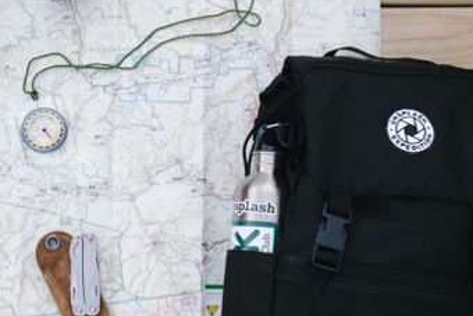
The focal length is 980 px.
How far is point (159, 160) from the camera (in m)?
1.246
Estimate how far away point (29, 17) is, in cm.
126.5
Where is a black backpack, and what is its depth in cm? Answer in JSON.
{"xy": [386, 279], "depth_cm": 110.0}
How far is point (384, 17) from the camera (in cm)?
128.3
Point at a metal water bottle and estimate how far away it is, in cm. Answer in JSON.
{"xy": [260, 194], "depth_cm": 113.8}
